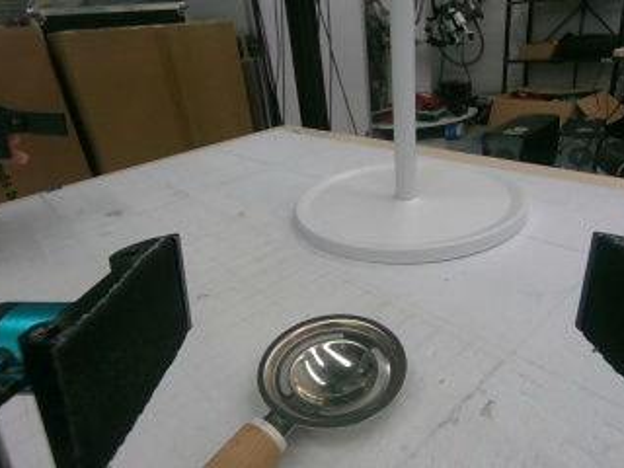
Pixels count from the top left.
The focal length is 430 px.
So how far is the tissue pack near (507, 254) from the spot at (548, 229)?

I can't see the tissue pack here.

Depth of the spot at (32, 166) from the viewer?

Close to 69.7 inches.

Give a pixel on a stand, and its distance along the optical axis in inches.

(412, 209), 14.1 inches

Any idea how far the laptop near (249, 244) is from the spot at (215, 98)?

I don't see a laptop.

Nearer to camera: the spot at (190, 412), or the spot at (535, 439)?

The nearer one is the spot at (535, 439).

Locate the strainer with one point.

(332, 373)

